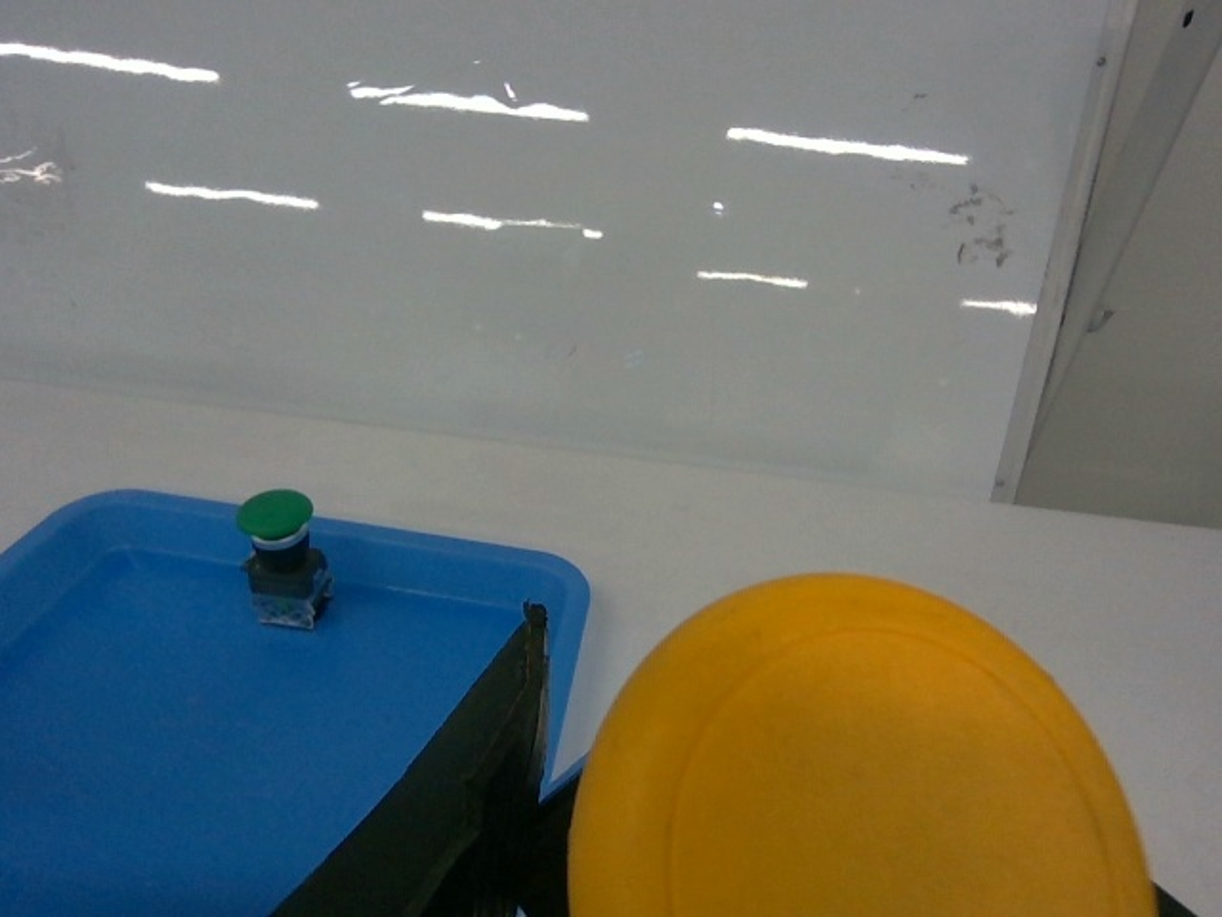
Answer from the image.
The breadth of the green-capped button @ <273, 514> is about four centimetres.
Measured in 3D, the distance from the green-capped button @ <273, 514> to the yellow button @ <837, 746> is thirty-nine centimetres.
